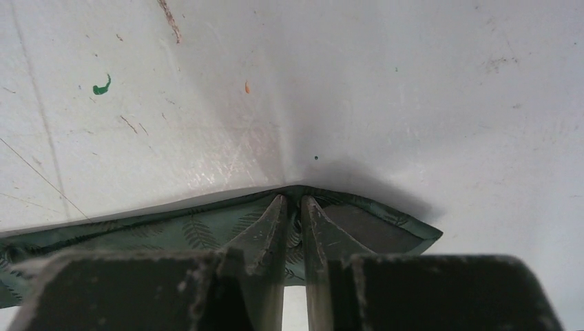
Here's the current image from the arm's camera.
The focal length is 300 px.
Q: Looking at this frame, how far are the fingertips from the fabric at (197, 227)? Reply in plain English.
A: Roughly 5.7 cm.
